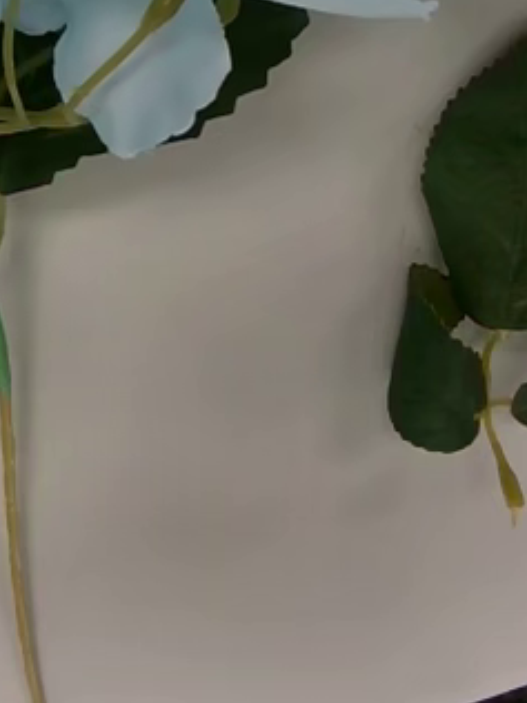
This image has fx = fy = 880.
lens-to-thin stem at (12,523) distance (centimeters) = 22.2
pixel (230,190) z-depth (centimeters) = 19.7
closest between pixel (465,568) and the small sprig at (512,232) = small sprig at (512,232)
